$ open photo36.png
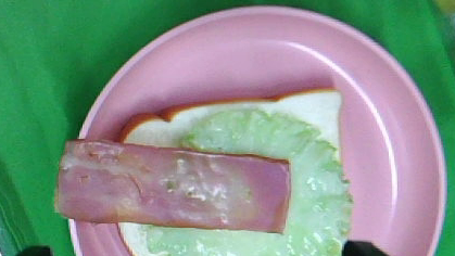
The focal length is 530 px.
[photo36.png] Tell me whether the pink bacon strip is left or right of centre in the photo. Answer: Left.
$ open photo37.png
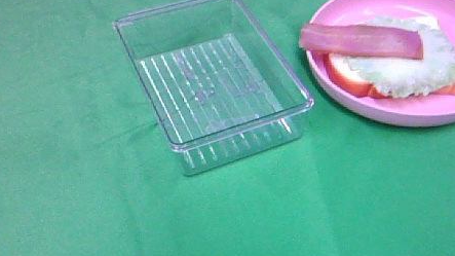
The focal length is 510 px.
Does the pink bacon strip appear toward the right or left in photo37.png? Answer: Right.
